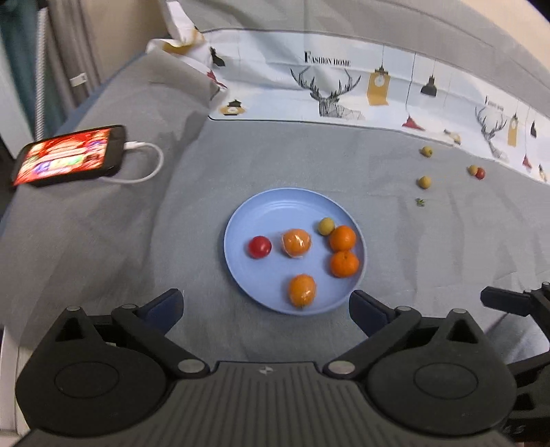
<question>Q: distance between the point at (447, 306) and the deer-print cloth at pixel (343, 86), in m? A rough figure will do. Reply in plain English.</question>
<answer>About 0.57 meters, straight-line.</answer>
<question>So which is further, the phone at pixel (69, 154) or the small red fruit at pixel (260, 246)? Reply in plain English.</question>
<answer>the small red fruit</answer>
<question>farther from camera: the deer-print cloth at pixel (343, 86) or the point at (447, 306)? Reply in plain English.</question>
<answer>the deer-print cloth at pixel (343, 86)</answer>
<question>how far away is the green stem scrap at pixel (420, 202) from the camera in this shot
(in m) A rough figure will do. Reply in plain English.</question>
<answer>It's roughly 0.43 meters from the lens.</answer>
<question>Who is nearer to the camera, the point at (196, 98) or the point at (130, 249)? Reply in plain English.</question>
<answer>The point at (130, 249).</answer>
<question>Taking 0.7 meters as the threshold, is the blue plate at pixel (275, 203) beyond it from the camera?</question>
<answer>no</answer>
<question>Quick one: depth of the point at (227, 346), in m? A rough figure will do. Reply in plain English.</question>
<answer>Roughly 0.28 meters from the viewpoint.</answer>
